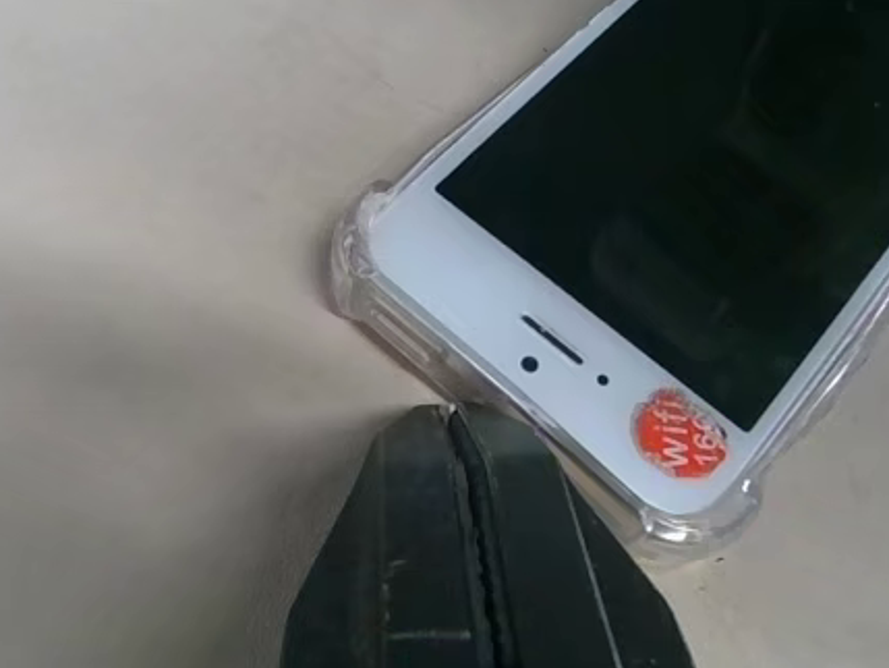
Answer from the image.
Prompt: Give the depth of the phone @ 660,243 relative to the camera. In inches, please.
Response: 4.3 inches

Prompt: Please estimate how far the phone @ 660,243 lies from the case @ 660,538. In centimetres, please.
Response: 4.0 centimetres

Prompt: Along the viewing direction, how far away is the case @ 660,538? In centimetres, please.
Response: 9.3 centimetres

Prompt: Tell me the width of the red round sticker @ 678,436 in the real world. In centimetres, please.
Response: 1.1 centimetres

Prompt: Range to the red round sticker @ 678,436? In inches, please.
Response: 3.8 inches

